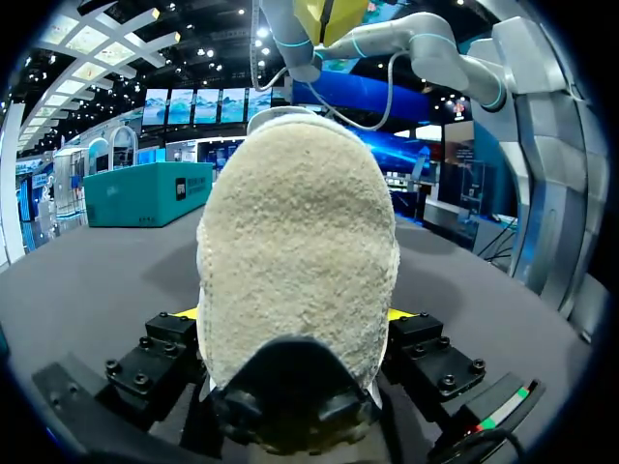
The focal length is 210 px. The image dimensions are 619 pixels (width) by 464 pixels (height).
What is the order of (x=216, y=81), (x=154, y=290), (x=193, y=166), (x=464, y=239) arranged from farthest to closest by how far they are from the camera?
(x=216, y=81)
(x=464, y=239)
(x=193, y=166)
(x=154, y=290)

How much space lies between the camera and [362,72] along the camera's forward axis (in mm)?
3662

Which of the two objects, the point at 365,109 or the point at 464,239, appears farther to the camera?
the point at 365,109

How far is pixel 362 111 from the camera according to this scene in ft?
7.136

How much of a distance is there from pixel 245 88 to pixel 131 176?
17.953 feet

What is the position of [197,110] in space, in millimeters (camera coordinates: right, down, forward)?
(-2757, -3156, 4143)

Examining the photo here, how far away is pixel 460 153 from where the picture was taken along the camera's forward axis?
2.951 meters

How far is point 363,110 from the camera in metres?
2.122

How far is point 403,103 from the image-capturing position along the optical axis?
87.26 inches

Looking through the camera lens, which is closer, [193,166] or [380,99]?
[193,166]

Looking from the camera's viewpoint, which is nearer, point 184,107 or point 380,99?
point 380,99

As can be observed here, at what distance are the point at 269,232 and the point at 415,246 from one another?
1.101 feet

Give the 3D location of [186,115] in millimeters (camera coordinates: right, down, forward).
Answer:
(-3074, -3044, 4090)

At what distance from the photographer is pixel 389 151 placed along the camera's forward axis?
2.335 m

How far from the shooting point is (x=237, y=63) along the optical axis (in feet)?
12.477

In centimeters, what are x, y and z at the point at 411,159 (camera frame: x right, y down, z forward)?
(143.7, -96.5, 233.3)

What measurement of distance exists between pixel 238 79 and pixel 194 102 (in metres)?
1.298

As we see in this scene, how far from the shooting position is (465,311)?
5.59 inches

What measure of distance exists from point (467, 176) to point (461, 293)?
2422 mm

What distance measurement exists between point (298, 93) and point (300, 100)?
0.089 m

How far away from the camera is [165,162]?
0.350 metres

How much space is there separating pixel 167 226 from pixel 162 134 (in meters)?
5.676

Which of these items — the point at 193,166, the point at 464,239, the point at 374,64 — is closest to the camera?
the point at 193,166
